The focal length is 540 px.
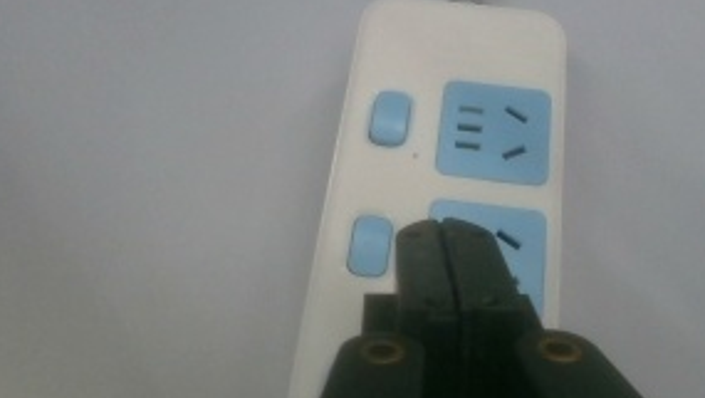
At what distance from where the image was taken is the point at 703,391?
161 millimetres

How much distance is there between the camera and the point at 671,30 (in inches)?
8.47

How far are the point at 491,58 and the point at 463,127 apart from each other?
1.13 inches

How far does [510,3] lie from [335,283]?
0.480 ft

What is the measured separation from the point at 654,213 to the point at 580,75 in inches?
2.44

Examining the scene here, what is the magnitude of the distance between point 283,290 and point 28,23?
158 millimetres

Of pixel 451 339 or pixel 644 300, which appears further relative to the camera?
pixel 644 300

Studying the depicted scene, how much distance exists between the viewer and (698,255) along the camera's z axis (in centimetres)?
17.8

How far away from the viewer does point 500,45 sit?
0.181 meters

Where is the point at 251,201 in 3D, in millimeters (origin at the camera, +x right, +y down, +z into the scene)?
(-36, 1, 196)

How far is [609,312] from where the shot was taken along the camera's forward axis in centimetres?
17.3

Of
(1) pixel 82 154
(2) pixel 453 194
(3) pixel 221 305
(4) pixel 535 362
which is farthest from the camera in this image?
(1) pixel 82 154

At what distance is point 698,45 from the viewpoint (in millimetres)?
212

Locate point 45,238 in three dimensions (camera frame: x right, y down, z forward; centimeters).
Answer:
(-10.7, 1.4, 19.5)

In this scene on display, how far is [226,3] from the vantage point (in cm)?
23.2

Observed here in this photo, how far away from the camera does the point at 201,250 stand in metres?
0.190

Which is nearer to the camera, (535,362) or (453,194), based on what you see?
(535,362)

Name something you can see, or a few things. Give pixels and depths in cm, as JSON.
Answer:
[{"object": "strip", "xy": [463, 67], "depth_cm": 17.8}]
